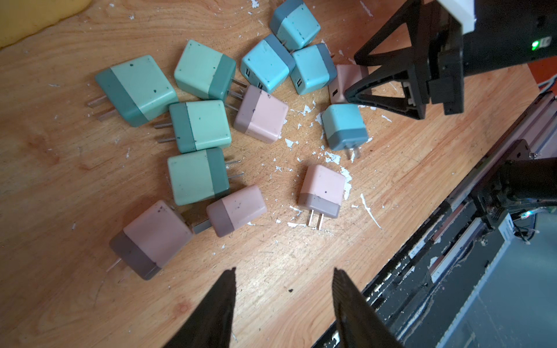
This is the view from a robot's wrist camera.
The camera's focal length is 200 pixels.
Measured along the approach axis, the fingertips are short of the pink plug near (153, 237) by 5.0 cm.
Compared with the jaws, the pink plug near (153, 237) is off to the left.
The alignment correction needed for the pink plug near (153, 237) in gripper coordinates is 9.9 cm to the left and 2.6 cm down.
